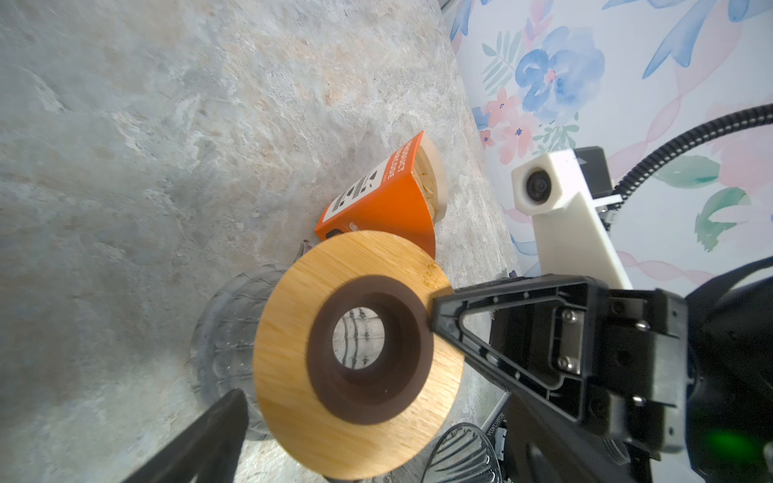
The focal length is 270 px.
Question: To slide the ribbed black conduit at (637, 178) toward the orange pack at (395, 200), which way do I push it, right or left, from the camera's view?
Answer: Left

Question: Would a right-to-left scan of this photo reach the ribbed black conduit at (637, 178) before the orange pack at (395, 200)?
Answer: Yes

